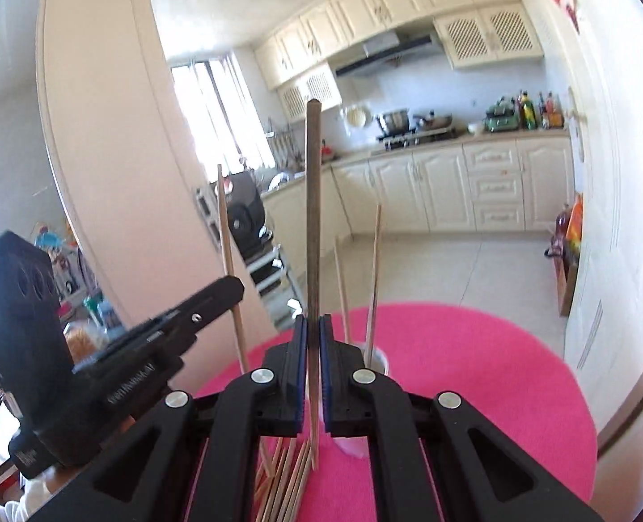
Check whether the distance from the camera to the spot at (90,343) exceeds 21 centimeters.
Yes

